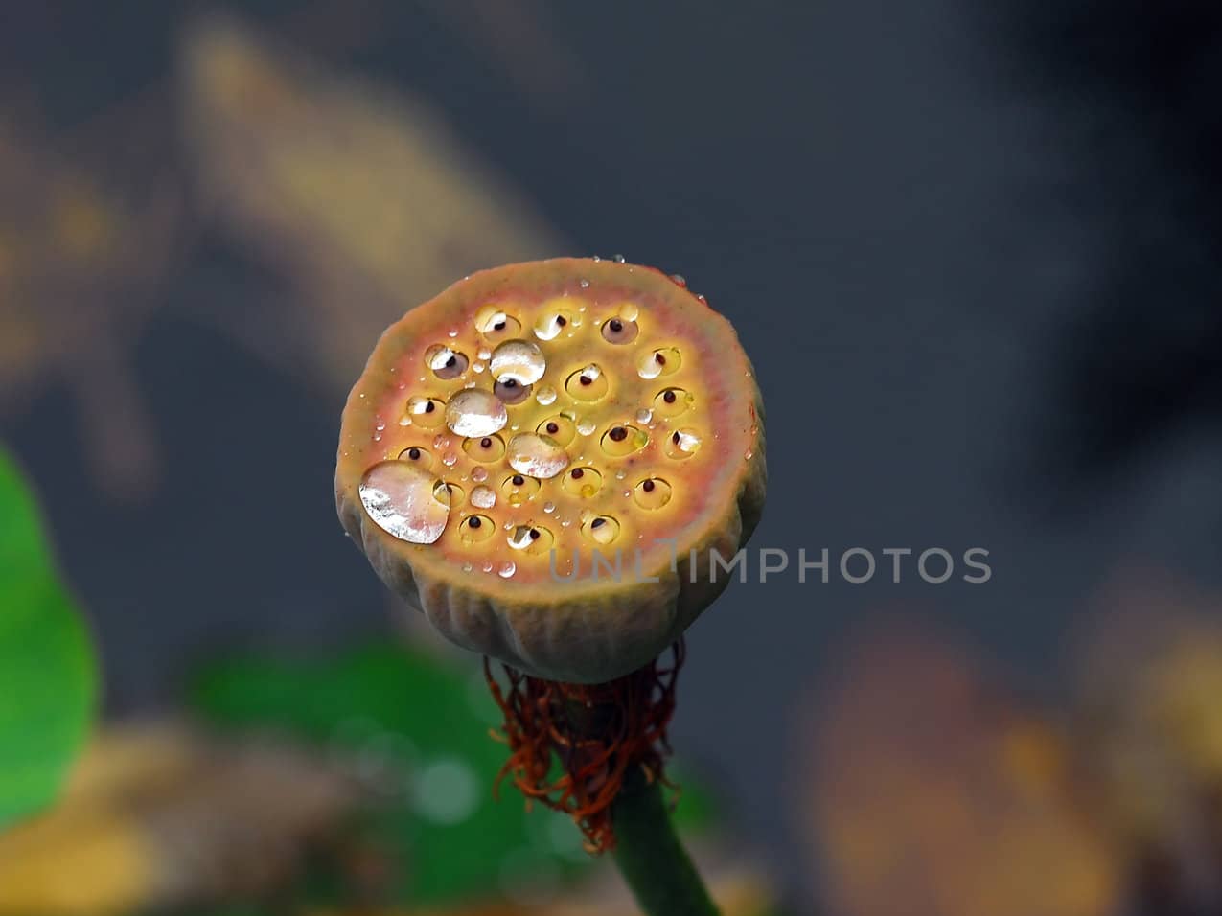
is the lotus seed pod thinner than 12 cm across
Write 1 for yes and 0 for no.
1
